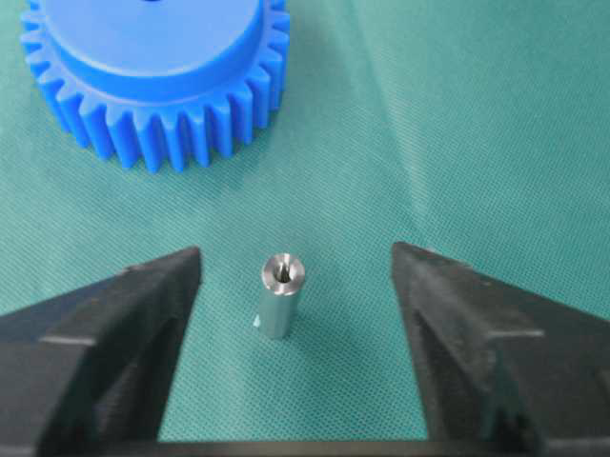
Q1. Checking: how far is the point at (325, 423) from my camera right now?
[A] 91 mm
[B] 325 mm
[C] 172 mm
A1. C

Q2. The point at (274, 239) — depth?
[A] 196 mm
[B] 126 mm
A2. A

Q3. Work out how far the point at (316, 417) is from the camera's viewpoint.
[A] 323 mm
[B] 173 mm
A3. B

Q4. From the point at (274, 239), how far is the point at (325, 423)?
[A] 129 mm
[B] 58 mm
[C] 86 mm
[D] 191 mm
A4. B

